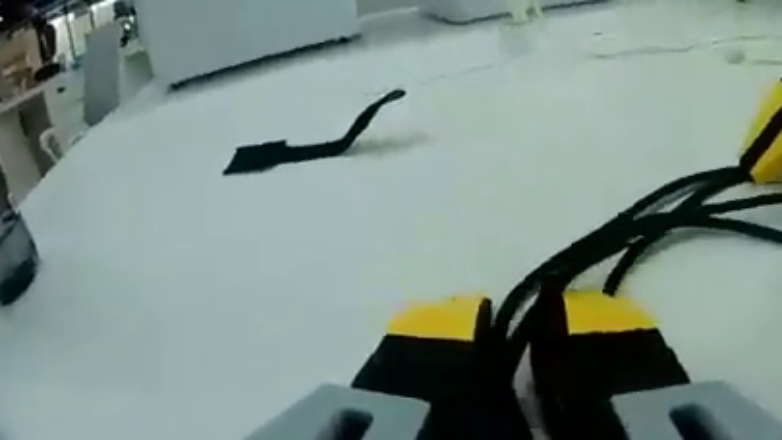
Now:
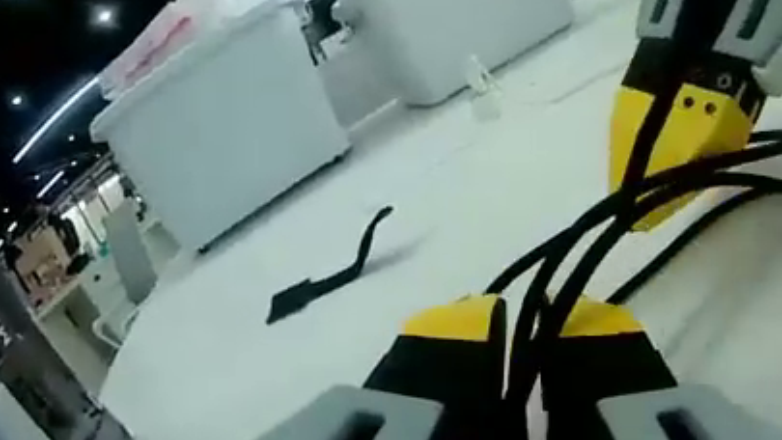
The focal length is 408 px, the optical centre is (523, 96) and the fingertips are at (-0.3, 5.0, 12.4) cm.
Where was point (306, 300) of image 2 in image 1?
[275, 161]
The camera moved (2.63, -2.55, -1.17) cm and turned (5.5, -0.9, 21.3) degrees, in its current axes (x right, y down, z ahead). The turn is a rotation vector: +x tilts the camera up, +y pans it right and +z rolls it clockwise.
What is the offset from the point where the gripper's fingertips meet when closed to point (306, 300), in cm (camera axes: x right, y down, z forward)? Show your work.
Match in image 1: (275, 161)
Lens distortion: too large to triangulate
Depth by eye: about 23.9 cm
Right of the camera: about -15.9 cm
Down from the camera: about 14.8 cm
From the fingertips = (right, down, depth) - fingertips = (-15.9, 14.8, 23.9) - (-0.3, 5.0, 12.4) = (-15.6, 9.8, 11.5) cm
Between the fingers? no
